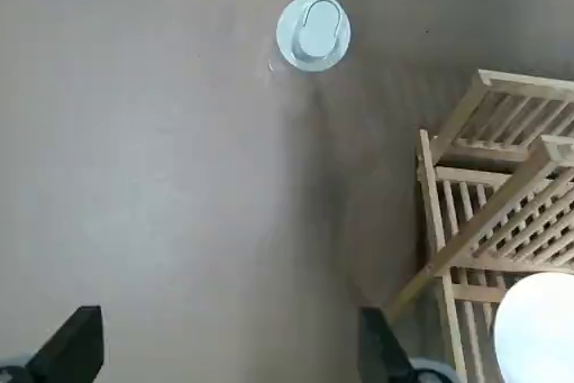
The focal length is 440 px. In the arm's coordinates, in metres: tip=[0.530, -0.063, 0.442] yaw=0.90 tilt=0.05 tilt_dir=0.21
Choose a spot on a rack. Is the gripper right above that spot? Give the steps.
Rack: pixel (501, 200)
Where the gripper would land: (241, 157)
Error right in the image ≈ 0.229 m
Error up in the image ≈ -0.010 m
Image right, in the arm's axes = (cos(yaw), sin(yaw)) = (cos(0.90), sin(0.90)) = (0.622, 0.783)
Image up, in the arm's axes = (-sin(yaw), cos(yaw)) = (-0.783, 0.622)
Move = error right × image right + error up × image up = 0.229 × (0.622, 0.783) + (-0.010) × (-0.783, 0.622) = (0.150, 0.173) m
Goal = tip + move = (0.530, -0.063) + (0.150, 0.173) = (0.680, 0.110) m
Distance to move = √(0.150² + 0.173²) = 0.229 m
Lined up (within 0.02 m)? 0.229 ≥ 0.02, so no
